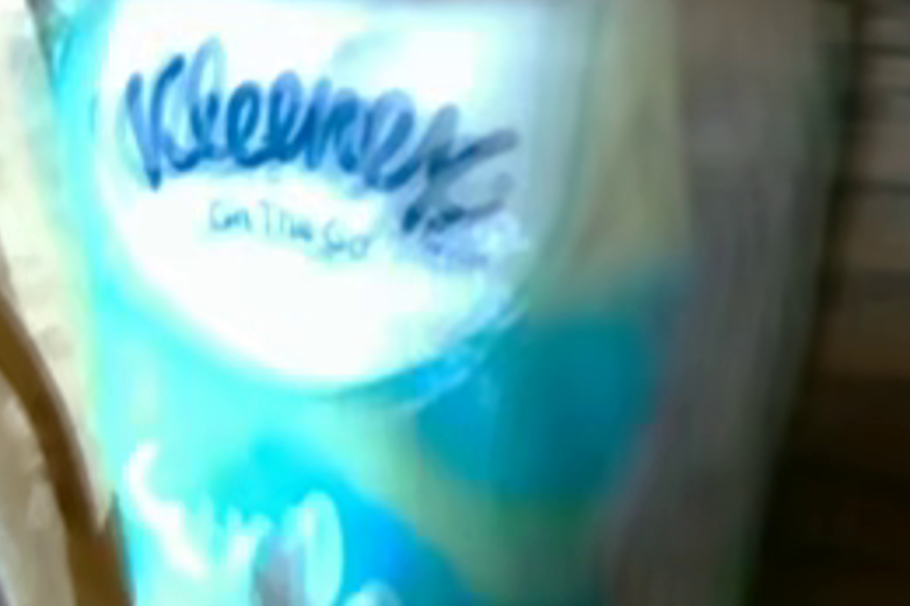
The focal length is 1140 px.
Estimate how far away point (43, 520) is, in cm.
12.3
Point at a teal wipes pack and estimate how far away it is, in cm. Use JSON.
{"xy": [446, 169], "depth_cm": 6.5}
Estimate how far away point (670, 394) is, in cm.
7.3
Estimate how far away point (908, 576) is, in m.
0.089
